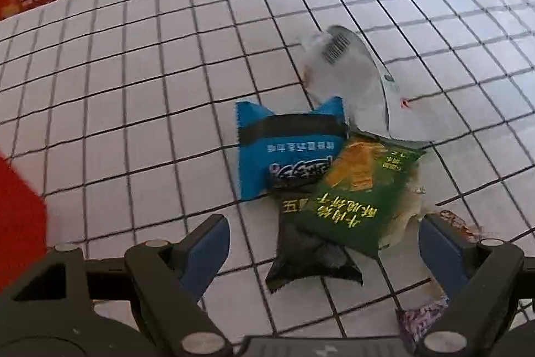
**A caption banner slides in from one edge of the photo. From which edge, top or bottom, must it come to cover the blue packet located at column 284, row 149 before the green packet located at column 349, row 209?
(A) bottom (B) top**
(B)

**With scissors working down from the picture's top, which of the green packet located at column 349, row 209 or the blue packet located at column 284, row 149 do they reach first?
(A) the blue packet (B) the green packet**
(A)

